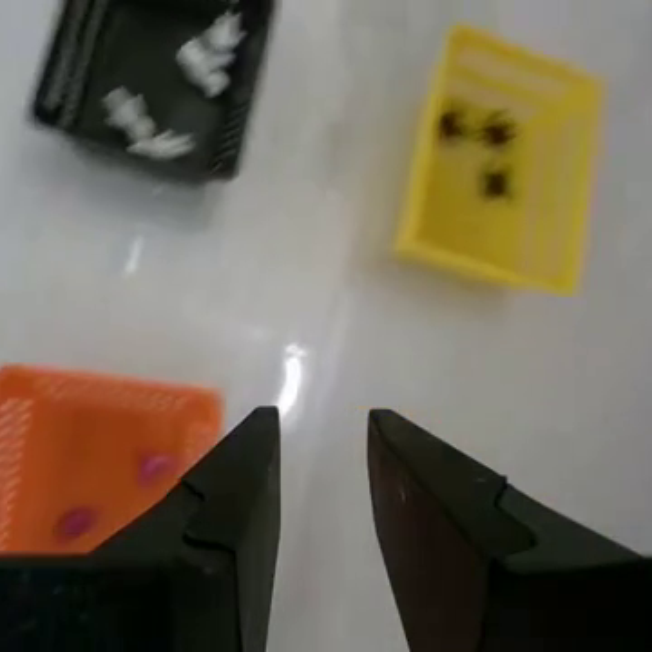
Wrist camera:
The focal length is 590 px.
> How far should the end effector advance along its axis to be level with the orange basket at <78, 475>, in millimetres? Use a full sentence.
Ignoring sideways offset, the orange basket at <78, 475> is ahead of the fingertips along the tool axis by 188 millimeters.
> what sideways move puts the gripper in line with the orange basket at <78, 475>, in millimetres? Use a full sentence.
Compared with the fingertips, the orange basket at <78, 475> sits off to the side by 121 millimeters to the left.
